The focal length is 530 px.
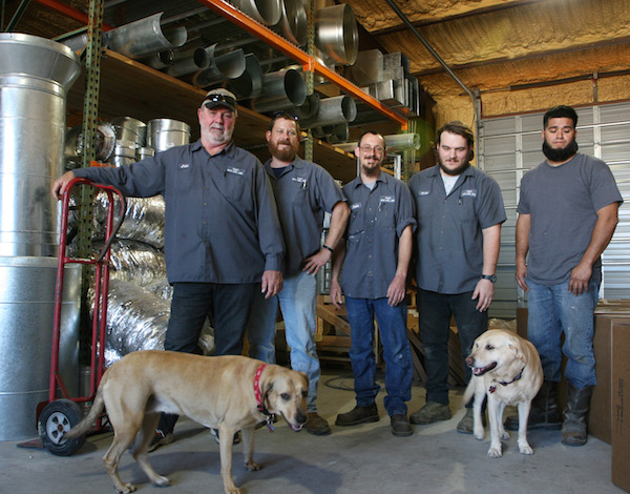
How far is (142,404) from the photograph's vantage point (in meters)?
2.18

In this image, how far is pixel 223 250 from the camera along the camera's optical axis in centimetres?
274

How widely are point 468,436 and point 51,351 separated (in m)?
2.38

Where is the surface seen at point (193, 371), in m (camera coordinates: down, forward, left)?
(0.53, 2.25, 0.51)

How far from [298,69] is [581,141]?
6600 mm

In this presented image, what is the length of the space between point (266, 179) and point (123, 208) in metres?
0.76

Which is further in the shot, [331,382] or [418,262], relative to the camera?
[331,382]

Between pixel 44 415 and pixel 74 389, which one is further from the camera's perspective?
pixel 74 389

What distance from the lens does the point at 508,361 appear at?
8.93ft

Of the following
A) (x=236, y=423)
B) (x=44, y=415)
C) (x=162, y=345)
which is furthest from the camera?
(x=162, y=345)

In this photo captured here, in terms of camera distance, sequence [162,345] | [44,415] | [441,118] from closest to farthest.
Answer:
[44,415] < [162,345] < [441,118]

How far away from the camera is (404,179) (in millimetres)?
6898

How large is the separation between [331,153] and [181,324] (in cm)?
352

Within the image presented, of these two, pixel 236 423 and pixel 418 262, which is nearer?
pixel 236 423

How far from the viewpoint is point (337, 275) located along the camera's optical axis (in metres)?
3.53

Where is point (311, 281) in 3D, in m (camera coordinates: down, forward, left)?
(0.21, 3.20, 0.02)

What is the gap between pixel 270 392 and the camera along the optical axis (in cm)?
211

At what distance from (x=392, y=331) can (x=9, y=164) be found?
2362 mm

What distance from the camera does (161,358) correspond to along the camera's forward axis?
227 centimetres

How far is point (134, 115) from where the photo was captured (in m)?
4.79

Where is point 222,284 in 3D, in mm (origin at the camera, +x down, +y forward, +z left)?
(195, 2771, 485)

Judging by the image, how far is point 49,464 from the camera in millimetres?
2490

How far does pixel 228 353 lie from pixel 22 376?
1117mm
